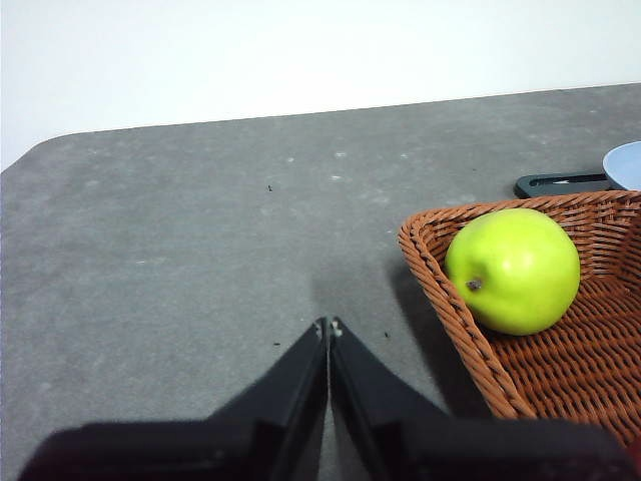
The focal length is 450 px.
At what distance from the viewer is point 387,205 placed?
463 mm

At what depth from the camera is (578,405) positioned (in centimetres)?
23.5

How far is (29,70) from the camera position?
0.65 m

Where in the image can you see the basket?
(441,272)

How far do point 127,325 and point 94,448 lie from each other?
0.981ft

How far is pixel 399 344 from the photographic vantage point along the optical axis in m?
0.30

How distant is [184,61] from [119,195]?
27.5 cm

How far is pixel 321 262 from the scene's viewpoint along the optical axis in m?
0.38

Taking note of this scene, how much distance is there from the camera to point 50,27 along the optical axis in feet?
2.06

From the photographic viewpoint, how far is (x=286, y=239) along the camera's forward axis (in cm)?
41.4

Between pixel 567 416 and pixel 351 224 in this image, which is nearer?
pixel 567 416

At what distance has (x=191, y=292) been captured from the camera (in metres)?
0.35

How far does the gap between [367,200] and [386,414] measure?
1.320ft

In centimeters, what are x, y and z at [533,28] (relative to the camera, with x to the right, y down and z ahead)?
(32.9, -34.2, 73.4)

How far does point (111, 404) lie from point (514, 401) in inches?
8.66

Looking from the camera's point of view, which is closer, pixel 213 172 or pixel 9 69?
pixel 213 172

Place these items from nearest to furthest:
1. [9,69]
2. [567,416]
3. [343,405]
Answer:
[343,405] < [567,416] < [9,69]

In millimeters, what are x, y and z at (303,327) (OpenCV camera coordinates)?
(-17, 60, 316)
